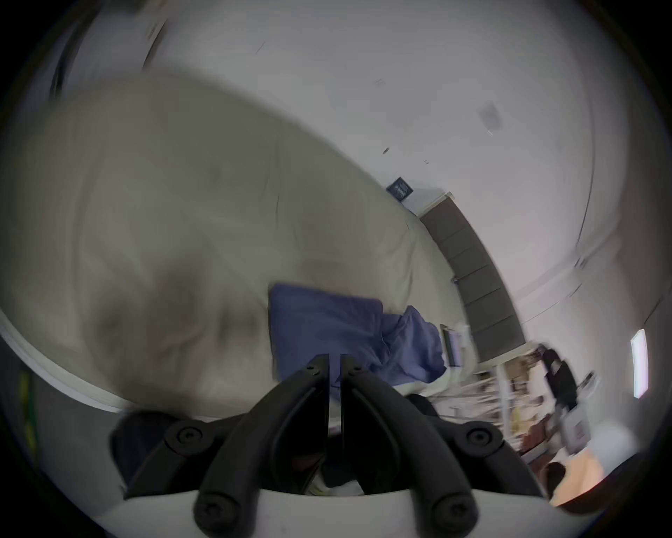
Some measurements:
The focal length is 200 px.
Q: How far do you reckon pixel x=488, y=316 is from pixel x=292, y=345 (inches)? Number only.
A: 40.6
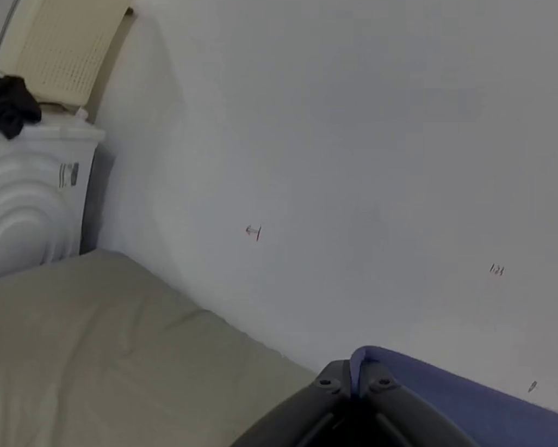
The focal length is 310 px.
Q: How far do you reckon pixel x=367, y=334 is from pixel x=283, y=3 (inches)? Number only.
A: 38.9
